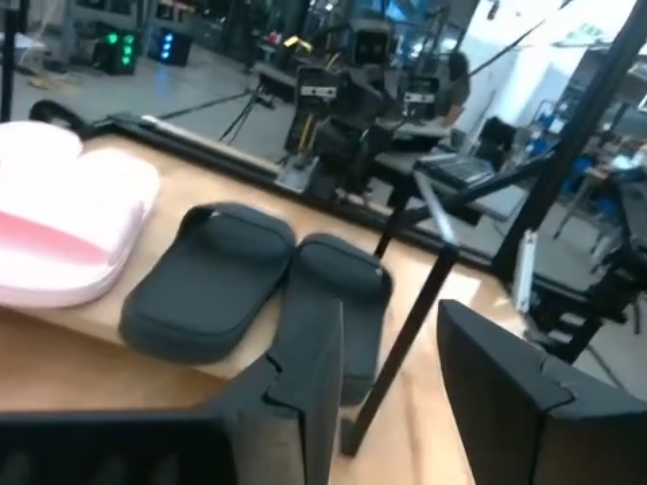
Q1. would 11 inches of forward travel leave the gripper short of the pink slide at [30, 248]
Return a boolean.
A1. false

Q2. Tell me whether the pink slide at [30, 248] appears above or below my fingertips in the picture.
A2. above

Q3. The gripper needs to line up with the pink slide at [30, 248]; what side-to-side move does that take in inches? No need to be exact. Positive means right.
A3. -8

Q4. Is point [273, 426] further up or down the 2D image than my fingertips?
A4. down

